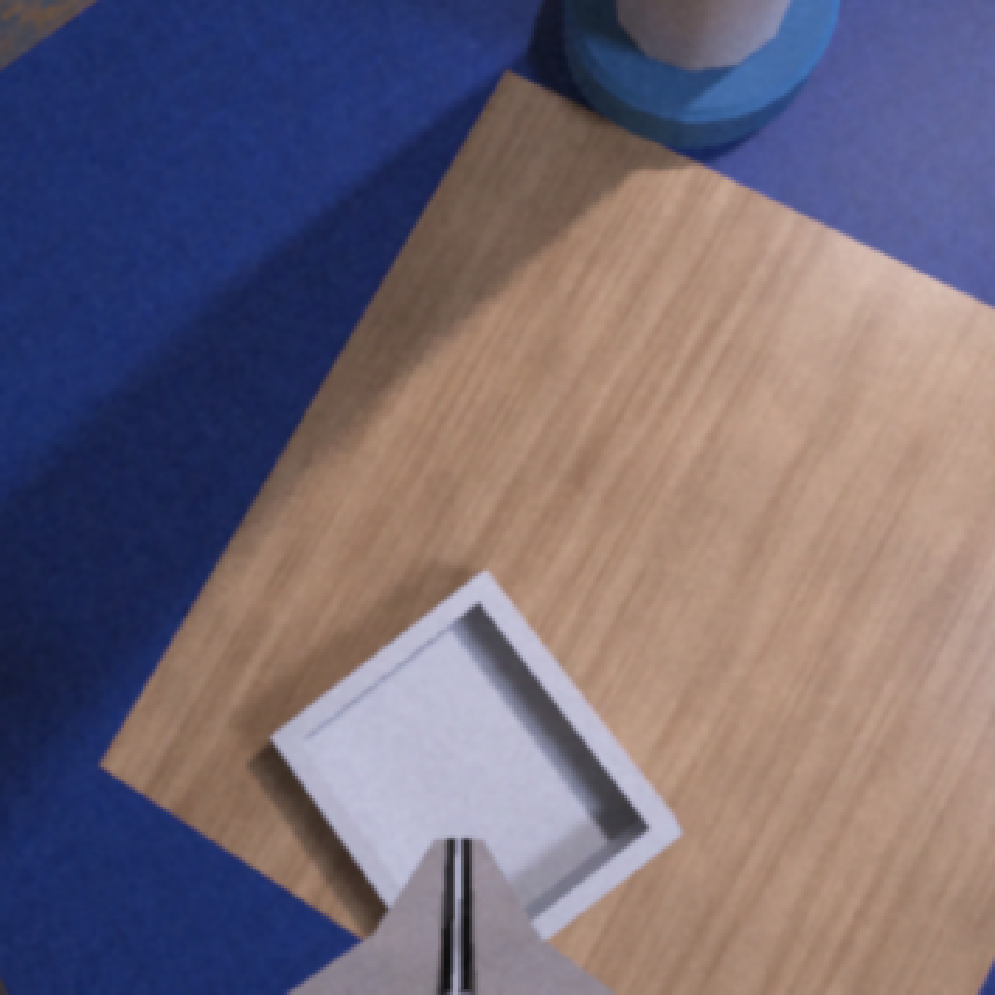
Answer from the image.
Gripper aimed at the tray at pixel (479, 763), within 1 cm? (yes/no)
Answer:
No
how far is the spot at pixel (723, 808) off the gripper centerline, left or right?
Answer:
8.2 cm right
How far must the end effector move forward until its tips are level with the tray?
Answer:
12.4 cm
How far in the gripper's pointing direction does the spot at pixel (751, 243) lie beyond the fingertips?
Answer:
14.1 cm
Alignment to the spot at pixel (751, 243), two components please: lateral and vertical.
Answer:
9.8 cm right, 14.3 cm up
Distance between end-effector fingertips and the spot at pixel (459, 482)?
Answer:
15.3 cm
